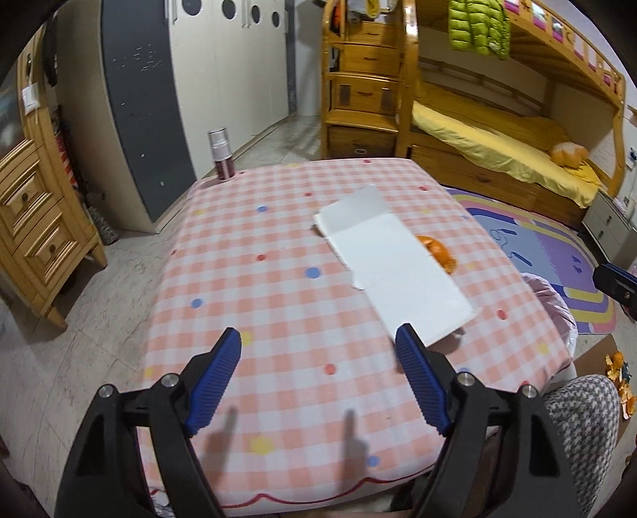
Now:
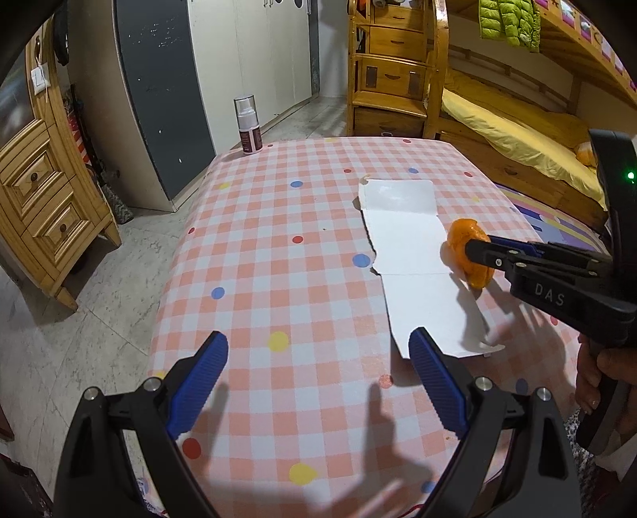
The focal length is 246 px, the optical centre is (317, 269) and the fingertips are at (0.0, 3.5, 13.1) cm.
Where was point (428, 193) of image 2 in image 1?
[380, 209]
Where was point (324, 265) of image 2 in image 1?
[282, 278]
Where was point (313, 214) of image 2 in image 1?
[275, 235]
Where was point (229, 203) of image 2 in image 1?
[205, 227]
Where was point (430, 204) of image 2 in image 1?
[380, 219]
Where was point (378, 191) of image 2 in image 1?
[333, 211]
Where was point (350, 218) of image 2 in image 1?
[306, 237]
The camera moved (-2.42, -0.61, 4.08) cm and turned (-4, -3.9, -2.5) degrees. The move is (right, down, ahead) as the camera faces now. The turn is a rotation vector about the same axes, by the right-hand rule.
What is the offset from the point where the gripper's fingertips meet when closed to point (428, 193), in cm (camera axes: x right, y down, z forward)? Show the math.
In image 1: (380, 209)
Lens distortion: too large to triangulate
Estimated depth ≈ 23.5 cm
Right of the camera ≈ 11.8 cm
Down from the camera ≈ -8.1 cm
Offset = (right, down, depth) - fingertips = (11.8, -8.1, 23.5) - (0.0, 3.5, 13.1) = (11.8, -11.6, 10.4) cm
Between the fingers? no
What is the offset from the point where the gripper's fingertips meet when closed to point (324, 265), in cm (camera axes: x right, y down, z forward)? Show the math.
In image 1: (282, 278)
Lens distortion: small
With the camera's turn undone = (282, 278) rotated by (4, 3.9, 2.5) degrees = (299, 260)
Disparity in x = 299 - 324 = -25 px
Pixels from centre = 299 - 317 = -18 px
Depth = (focal length × move right - pixels from centre × move ahead) / disparity = (246 × (-2.42) - (-18) × 4.08) / (-25) = (-595.32 - (-73.44)) / (-25) = -521.88 / (-25) = 20.9 cm
Right of the camera = (x - centre x) × depth / focal length = (324 - 317) × 20.9 / 246 = 0.6 cm
Down from the camera = (y - centre y) × depth / focal length = (265 - 269) × 20.9 / 246 = -0.3 cm
Offset = (right, down, depth) - fingertips = (0.6, -0.3, 20.9) - (0.0, 3.5, 13.1) = (0.6, -3.8, 7.8) cm
Between the fingers? no
